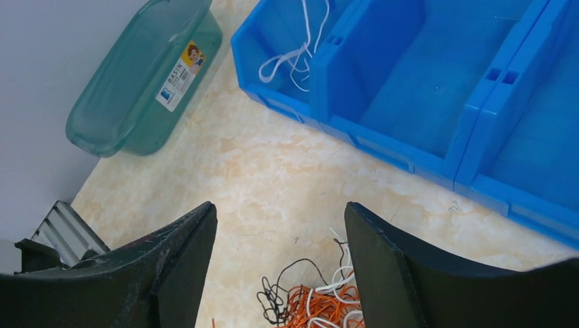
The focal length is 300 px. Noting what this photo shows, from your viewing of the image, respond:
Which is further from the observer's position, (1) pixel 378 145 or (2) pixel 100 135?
(2) pixel 100 135

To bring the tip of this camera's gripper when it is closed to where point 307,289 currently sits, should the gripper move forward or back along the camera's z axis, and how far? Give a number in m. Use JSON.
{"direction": "forward", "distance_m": 0.139}

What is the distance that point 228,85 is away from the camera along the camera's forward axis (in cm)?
52.9

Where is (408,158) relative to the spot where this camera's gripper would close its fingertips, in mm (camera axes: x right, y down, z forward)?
(114, -27, 125)

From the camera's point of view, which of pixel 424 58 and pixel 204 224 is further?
pixel 424 58

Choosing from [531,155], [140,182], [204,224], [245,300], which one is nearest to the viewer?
[204,224]

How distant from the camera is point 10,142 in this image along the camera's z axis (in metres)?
0.548

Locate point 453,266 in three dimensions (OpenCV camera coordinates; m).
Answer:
(0.038, 0.024, 0.069)

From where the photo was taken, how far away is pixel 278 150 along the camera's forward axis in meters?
0.417

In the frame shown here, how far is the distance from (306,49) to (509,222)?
347 millimetres

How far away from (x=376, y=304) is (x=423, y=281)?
4.0 cm

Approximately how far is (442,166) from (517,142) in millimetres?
102

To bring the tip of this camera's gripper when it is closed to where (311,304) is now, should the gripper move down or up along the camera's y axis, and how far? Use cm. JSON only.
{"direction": "down", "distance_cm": 10.9}

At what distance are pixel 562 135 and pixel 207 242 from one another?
0.326 metres

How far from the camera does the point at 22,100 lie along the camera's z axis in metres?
0.543

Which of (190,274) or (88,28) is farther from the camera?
(88,28)

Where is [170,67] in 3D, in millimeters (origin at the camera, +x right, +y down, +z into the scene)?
(-200, -165, 493)

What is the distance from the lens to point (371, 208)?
1.067 ft

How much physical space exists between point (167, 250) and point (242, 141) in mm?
376

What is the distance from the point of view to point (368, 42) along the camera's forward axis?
1.043 ft

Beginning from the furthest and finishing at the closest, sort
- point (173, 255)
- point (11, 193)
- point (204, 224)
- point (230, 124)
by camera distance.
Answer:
point (11, 193)
point (230, 124)
point (204, 224)
point (173, 255)

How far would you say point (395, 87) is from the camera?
36.9cm

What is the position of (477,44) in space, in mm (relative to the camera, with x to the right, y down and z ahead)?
(221, -142, 343)

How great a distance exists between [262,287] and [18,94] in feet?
1.881

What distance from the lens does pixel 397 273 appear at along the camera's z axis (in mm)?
81

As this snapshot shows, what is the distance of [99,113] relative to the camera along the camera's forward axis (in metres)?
0.620

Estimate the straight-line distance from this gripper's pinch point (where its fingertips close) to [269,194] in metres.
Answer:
0.247
